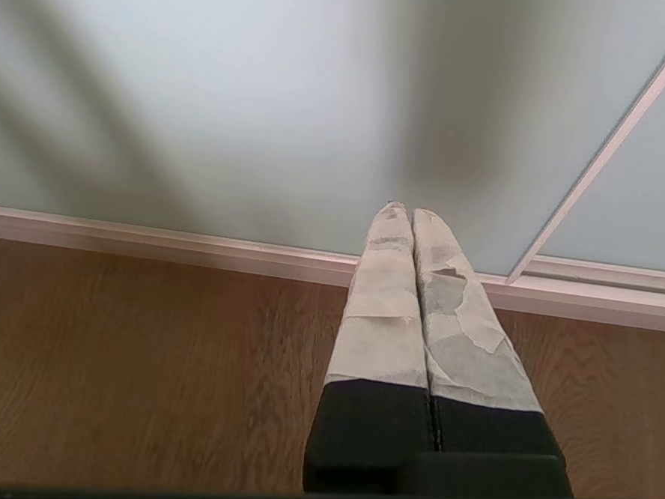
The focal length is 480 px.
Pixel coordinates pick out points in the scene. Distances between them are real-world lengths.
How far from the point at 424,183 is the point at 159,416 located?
0.510 m

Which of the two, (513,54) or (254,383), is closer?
(513,54)

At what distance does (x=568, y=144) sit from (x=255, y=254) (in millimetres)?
479

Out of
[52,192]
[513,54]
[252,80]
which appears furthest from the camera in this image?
[52,192]

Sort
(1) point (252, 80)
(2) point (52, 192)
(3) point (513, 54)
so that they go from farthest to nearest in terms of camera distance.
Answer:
1. (2) point (52, 192)
2. (1) point (252, 80)
3. (3) point (513, 54)

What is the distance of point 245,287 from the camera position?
79.2 cm

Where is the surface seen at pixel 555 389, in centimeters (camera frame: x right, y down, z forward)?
(33.3, 21.0, 70.3)

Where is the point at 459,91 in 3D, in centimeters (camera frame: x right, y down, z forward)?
(10.1, -12.6, 37.7)

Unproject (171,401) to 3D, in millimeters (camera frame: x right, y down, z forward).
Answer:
(-234, 221, 722)

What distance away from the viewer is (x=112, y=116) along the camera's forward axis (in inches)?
20.02

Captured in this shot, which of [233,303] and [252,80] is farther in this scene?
[233,303]

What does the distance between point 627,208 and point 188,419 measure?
24.77 inches

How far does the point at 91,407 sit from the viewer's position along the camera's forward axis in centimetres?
72.1

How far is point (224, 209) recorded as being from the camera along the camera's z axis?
0.650 metres

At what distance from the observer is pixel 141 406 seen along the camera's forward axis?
2.362 ft

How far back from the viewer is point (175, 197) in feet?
2.118

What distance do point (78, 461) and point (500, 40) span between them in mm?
737

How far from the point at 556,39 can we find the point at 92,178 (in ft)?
1.856

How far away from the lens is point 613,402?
2.281 feet

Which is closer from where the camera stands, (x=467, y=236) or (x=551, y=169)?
(x=551, y=169)

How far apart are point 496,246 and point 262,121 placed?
0.325 meters

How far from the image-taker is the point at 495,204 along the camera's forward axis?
0.511 meters

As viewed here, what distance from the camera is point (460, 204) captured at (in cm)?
52.3
